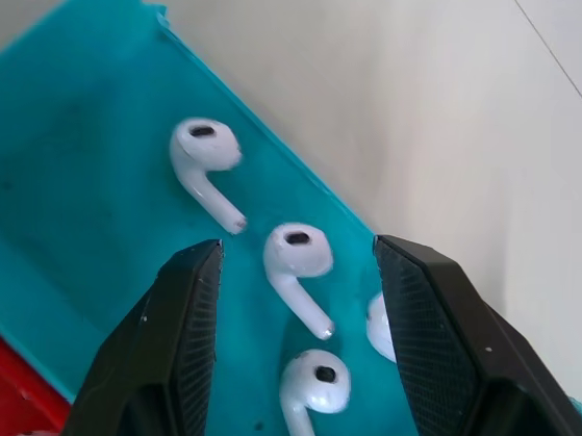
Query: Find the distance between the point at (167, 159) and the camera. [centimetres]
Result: Roughly 11.4 centimeters.
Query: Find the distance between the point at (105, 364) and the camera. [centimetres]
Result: Roughly 6.2 centimeters.
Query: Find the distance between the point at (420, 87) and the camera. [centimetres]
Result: Roughly 14.2 centimeters.
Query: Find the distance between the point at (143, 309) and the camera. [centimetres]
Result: Roughly 7.1 centimeters.
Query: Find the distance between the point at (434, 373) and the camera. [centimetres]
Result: Roughly 7.0 centimeters.
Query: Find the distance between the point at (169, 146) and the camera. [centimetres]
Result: Roughly 11.4 centimeters.
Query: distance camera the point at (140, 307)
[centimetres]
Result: The depth is 7.1 centimeters.
